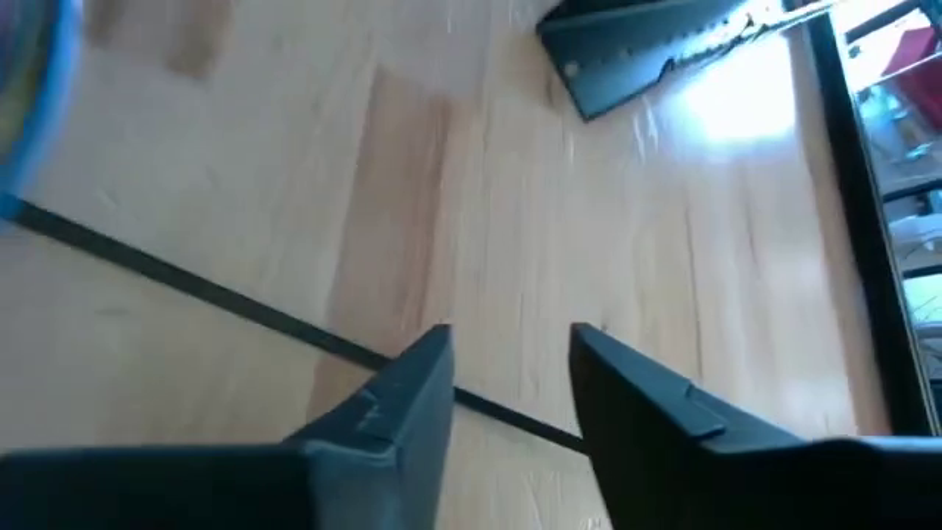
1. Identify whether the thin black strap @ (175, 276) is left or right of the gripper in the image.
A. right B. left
B
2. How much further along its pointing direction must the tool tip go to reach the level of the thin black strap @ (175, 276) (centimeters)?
0.9 cm
